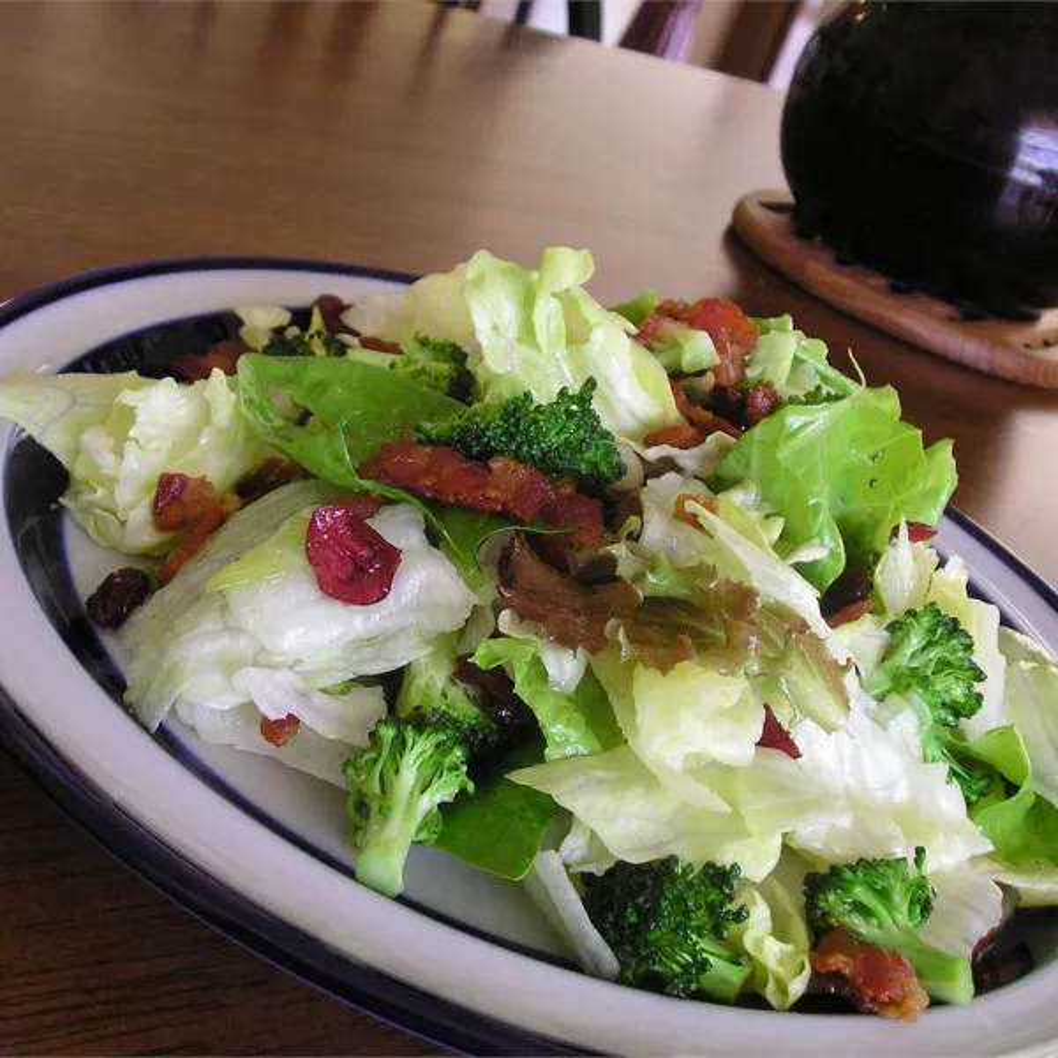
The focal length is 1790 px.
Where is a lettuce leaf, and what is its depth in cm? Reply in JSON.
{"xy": [648, 813], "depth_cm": 31.3}
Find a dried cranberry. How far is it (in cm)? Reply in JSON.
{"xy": [350, 556], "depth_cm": 32.5}
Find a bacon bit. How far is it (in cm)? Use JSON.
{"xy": [487, 487], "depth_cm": 33.6}
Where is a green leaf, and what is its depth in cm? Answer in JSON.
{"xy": [843, 475], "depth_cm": 37.7}
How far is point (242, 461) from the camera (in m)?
0.367
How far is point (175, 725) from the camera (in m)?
0.304
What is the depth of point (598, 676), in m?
0.322
